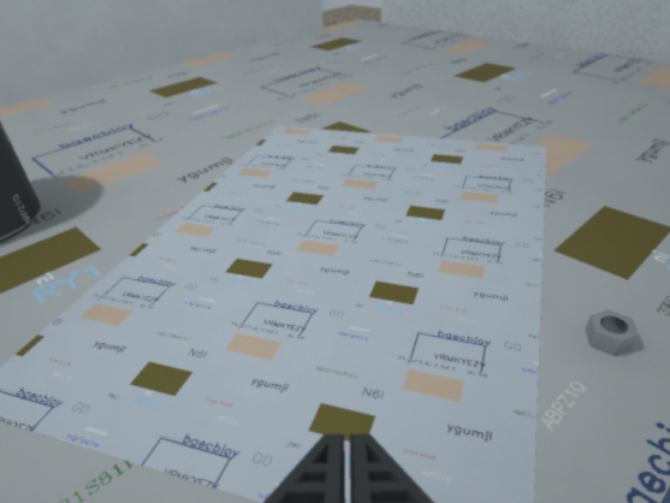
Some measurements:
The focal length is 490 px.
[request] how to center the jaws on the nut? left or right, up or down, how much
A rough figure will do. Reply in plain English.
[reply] Move 102mm to the right and 2mm up to align with the nut.
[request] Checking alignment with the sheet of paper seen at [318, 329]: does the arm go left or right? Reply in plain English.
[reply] For the sheet of paper, it's left.
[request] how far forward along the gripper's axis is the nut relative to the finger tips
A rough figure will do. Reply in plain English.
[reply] I'd say 73mm.
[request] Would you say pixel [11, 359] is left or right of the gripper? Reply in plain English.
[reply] Left.
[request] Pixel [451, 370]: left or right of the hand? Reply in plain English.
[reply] From what I can see, right.
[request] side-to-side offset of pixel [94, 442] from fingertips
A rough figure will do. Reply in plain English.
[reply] That's 89mm to the left.
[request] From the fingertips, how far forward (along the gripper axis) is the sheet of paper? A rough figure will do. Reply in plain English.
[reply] I'd say 97mm.
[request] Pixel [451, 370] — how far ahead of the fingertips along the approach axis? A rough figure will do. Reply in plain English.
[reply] Estimated 71mm.
